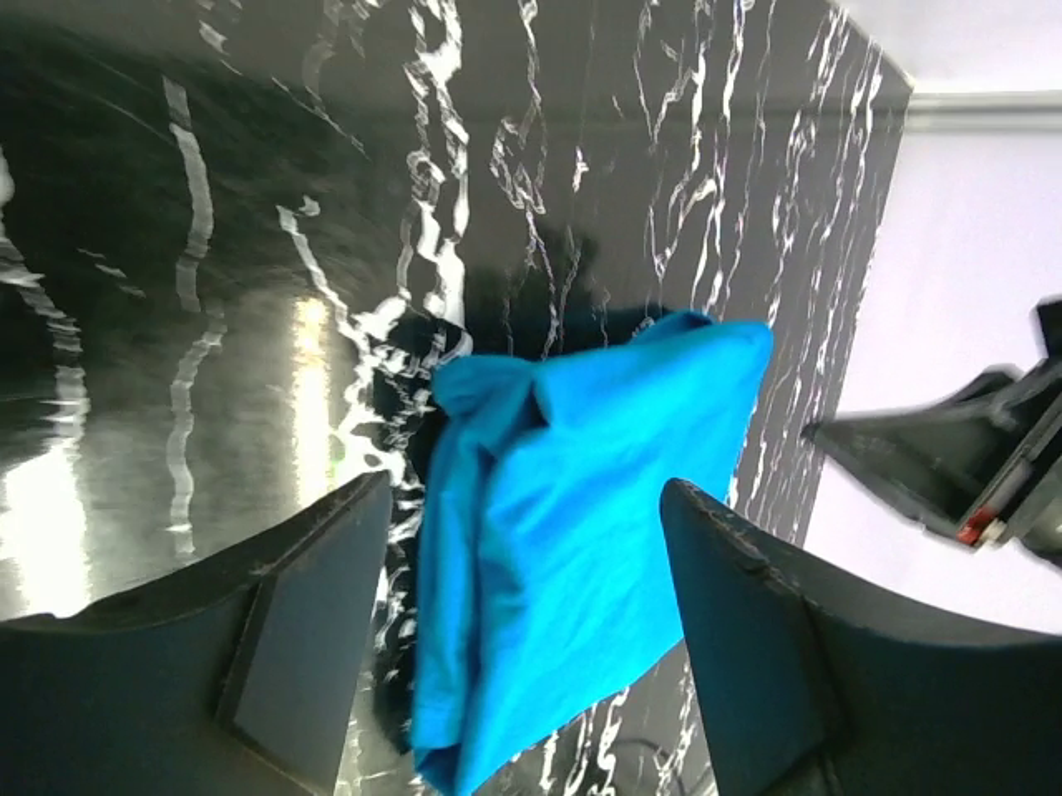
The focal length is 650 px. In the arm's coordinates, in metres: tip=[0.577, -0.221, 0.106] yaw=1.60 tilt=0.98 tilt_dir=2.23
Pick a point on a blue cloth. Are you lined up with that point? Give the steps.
Blue cloth: pixel (548, 606)
Where the gripper would land if lowered vertically: (310, 400)
Offset right in the picture ~ 0.076 m
Offset up in the picture ~ -0.103 m
Picture right, in the arm's axes = (cos(yaw), sin(yaw)) = (cos(1.60), sin(1.60)) = (-0.029, 1.000)
Picture up, in the arm's axes = (-sin(yaw), cos(yaw)) = (-1.000, -0.029)
Move = offset right * picture right + offset up * picture up = 0.076 * (-0.029, 1.000) + (-0.103) * (-1.000, -0.029) = (0.101, 0.079) m
Goal = tip + move = (0.577, -0.221) + (0.101, 0.079) = (0.678, -0.142) m
Length of the move = sqrt(0.101**2 + 0.079**2) = 0.128 m
Lined up (within 0.02 m)? 0.128 >= 0.02, so no
